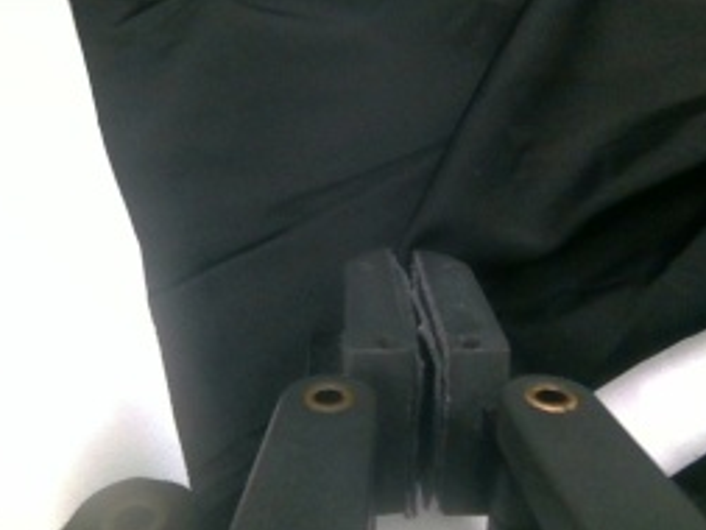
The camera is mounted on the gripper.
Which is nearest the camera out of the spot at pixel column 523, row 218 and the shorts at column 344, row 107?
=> spot at pixel column 523, row 218
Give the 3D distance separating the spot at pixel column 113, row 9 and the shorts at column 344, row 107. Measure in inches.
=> 3.2
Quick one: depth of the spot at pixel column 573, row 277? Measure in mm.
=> 114
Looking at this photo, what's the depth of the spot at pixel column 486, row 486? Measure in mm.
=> 77
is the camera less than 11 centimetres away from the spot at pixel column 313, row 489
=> yes
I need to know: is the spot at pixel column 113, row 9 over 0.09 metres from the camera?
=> yes
